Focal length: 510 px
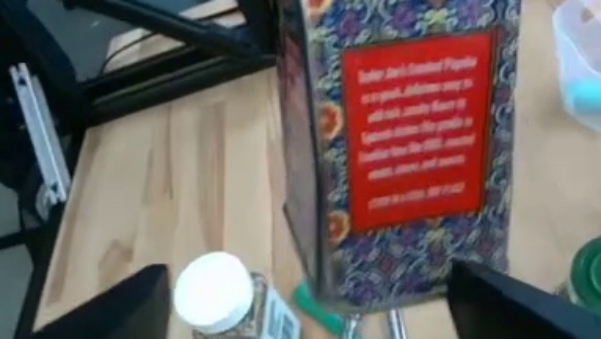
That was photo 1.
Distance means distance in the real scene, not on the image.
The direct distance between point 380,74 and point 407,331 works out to 27.2 centimeters.
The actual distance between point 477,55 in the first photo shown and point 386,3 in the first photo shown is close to 2.2 centimeters.
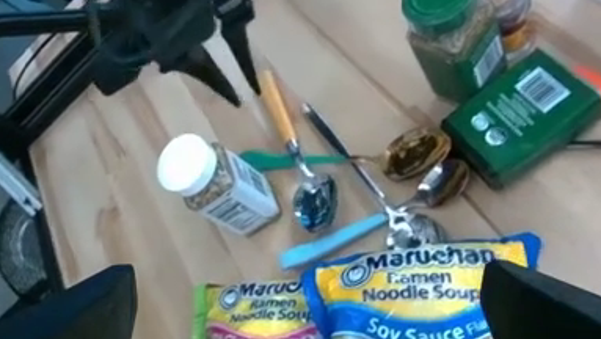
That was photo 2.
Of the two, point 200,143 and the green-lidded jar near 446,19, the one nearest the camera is the green-lidded jar near 446,19.
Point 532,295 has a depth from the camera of 9.9 centimeters.
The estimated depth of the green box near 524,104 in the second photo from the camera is 33.9 centimeters.
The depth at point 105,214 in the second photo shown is 53.9 centimeters.
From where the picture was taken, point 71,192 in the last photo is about 58.3 centimeters away.
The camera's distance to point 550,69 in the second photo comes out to 34.1 centimeters.
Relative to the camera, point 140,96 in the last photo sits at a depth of 58.9 centimeters.
